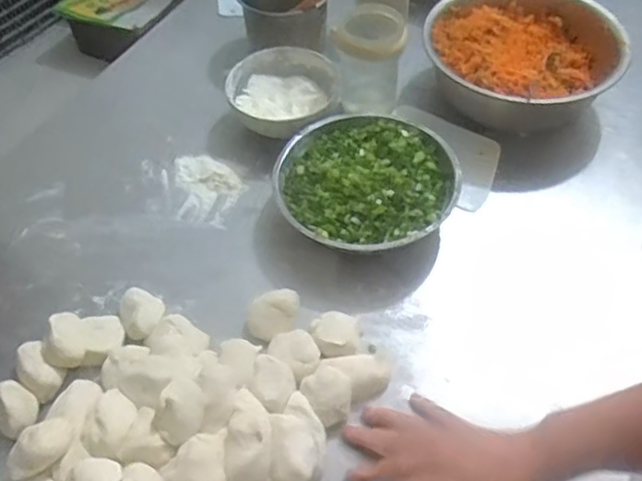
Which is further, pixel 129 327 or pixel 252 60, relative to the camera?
pixel 252 60

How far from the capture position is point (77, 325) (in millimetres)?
631

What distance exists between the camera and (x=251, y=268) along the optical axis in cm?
69.7

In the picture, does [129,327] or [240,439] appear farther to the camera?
[129,327]

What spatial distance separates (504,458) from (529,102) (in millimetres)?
409

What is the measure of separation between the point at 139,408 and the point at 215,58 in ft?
1.860

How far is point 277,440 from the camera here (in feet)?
1.734

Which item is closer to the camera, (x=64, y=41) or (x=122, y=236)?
(x=122, y=236)

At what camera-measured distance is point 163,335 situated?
621mm

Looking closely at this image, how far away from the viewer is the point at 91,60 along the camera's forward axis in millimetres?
2314

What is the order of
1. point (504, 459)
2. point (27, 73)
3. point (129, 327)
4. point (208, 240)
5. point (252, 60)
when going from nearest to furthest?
point (504, 459), point (129, 327), point (208, 240), point (252, 60), point (27, 73)

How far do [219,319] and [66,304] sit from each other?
16.7 centimetres

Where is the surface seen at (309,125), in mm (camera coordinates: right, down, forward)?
(-14, -138, 757)

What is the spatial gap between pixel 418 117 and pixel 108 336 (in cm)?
46.9

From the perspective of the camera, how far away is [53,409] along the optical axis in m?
0.574

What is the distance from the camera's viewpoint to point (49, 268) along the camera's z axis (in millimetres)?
701

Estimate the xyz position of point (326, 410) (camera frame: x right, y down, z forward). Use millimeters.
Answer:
(5, 153, 566)

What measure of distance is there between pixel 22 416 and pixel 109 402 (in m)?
0.087

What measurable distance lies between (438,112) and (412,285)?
10.71 inches

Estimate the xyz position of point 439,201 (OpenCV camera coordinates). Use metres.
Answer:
(0.130, -0.043, 0.688)

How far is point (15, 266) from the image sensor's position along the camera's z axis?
2.311 ft

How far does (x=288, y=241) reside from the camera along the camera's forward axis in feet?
2.333

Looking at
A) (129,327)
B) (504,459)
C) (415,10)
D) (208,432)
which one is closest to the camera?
(504,459)
